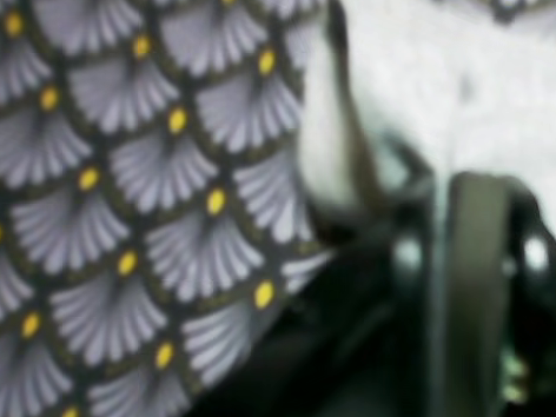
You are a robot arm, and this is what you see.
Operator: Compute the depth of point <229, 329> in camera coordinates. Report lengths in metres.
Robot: 0.169 metres
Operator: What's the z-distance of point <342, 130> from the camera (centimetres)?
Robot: 17.3 centimetres
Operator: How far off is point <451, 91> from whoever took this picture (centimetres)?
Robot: 16.1 centimetres
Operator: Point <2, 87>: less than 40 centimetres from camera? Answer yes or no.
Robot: yes
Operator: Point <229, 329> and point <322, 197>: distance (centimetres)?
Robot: 4.1 centimetres
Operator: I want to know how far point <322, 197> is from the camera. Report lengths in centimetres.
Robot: 17.1 centimetres
